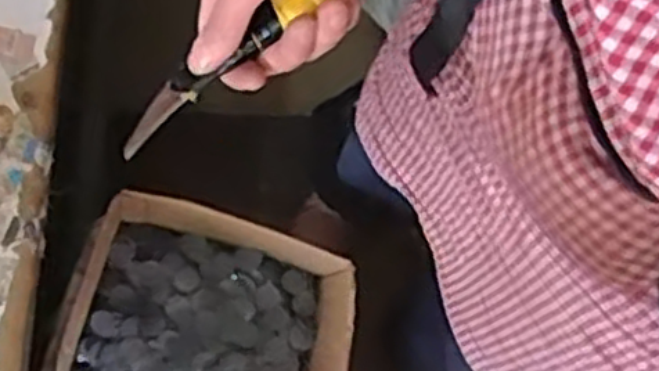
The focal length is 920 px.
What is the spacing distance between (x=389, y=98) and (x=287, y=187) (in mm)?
607

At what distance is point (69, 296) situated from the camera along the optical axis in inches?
44.80

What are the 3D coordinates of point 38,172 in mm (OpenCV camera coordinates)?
(-274, -14, 841)

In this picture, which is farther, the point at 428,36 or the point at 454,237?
the point at 454,237

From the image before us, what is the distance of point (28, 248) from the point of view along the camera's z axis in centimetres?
82.2

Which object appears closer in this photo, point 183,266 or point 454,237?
point 454,237

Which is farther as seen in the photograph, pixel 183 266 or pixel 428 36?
pixel 183 266

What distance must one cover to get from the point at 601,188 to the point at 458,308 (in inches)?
16.84

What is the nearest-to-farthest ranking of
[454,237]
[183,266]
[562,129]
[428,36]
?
[562,129] < [428,36] < [454,237] < [183,266]

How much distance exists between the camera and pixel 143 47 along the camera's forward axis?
1551mm

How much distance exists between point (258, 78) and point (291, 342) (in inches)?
25.99

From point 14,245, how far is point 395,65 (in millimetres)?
380

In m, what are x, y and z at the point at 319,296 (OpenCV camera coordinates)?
(-0.013, 0.139, 1.147)

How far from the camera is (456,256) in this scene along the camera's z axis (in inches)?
33.48

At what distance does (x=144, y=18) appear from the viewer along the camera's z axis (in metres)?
1.566

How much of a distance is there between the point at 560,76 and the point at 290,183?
0.974 m

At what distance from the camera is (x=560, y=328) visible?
2.353 feet

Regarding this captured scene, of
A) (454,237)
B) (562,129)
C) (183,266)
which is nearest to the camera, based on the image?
(562,129)

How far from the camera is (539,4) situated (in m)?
0.507

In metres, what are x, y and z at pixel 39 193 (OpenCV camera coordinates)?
(-0.274, 0.006, 0.842)

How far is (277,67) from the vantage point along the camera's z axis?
0.506 metres

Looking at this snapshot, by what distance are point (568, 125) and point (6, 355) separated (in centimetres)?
54.1

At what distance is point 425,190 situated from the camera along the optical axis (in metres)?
0.856
